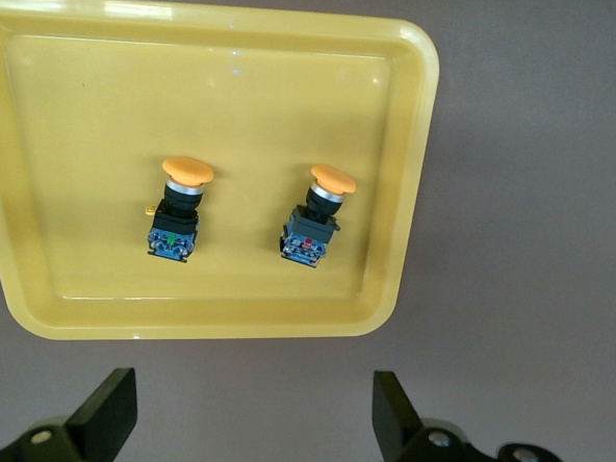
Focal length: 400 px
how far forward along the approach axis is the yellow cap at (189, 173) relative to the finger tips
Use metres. 0.148 m
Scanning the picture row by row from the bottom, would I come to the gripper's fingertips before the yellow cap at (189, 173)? yes
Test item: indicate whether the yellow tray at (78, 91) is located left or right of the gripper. left
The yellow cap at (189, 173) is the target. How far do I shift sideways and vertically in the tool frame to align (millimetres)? left by 59 mm / up by 88 mm
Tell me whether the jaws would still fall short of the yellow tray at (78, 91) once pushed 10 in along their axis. no
